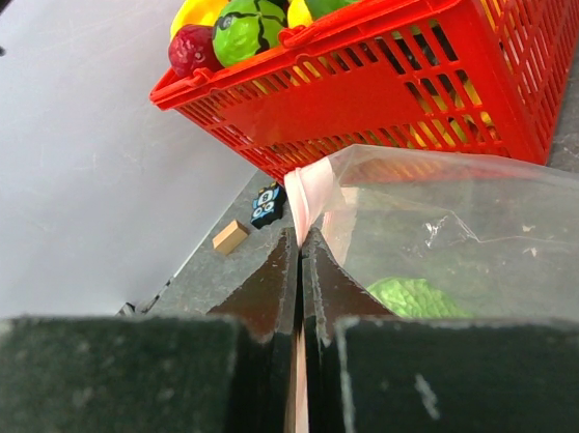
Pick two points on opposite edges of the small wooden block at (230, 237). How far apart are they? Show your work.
True span ~ 5.6 cm
Opposite edges: (217, 250), (243, 225)
Span in the image = sqrt((243 - 217)**2 + (250 - 225)**2) = 36 px
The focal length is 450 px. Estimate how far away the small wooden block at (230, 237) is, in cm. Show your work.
Distance from the camera = focal length * true span / span in the image = 450 * 5.6 / 36 = 70.0 cm
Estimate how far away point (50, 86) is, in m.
0.674
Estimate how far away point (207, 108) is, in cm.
54.6
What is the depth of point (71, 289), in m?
0.745
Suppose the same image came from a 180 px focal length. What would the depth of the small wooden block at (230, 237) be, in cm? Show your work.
Distance from the camera = focal length * true span / span in the image = 180 * 5.6 / 36 = 28.0 cm
